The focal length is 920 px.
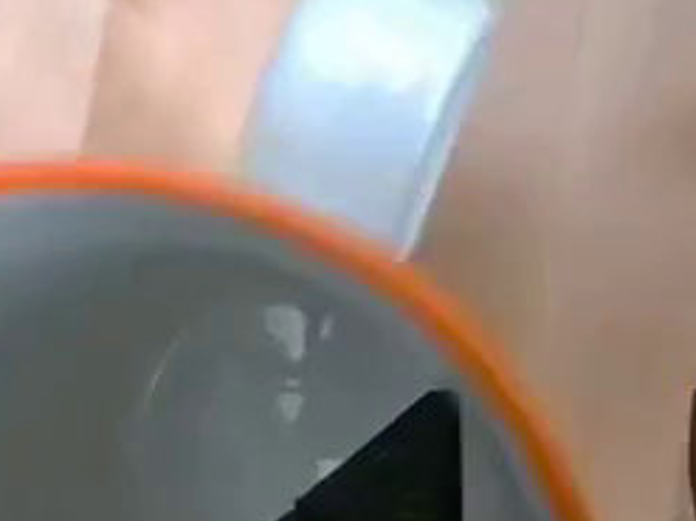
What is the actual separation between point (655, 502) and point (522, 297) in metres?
0.05

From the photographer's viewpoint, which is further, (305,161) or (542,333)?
(542,333)

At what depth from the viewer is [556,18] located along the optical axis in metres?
0.17

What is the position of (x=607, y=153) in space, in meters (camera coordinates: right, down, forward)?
(0.050, -0.021, 0.172)

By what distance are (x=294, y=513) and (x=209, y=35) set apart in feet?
0.41

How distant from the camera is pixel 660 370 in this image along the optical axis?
0.17 metres

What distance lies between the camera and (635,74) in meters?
0.17

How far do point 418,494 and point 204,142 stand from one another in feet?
0.38

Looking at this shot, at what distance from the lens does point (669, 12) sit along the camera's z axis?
0.560 ft

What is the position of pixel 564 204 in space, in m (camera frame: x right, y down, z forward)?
(0.042, -0.011, 0.174)

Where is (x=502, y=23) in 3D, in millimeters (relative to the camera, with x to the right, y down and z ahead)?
(30, -46, 175)

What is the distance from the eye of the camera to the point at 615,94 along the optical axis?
17.2cm

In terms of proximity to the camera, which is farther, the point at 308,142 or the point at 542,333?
the point at 542,333

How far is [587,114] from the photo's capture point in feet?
0.57

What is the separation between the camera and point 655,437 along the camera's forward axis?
172mm

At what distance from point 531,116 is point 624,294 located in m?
0.04

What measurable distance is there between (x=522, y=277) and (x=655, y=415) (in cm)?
3.8

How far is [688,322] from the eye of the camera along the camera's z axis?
6.74 inches

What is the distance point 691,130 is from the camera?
0.17m

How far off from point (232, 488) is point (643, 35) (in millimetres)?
115

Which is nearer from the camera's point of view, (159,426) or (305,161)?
(305,161)
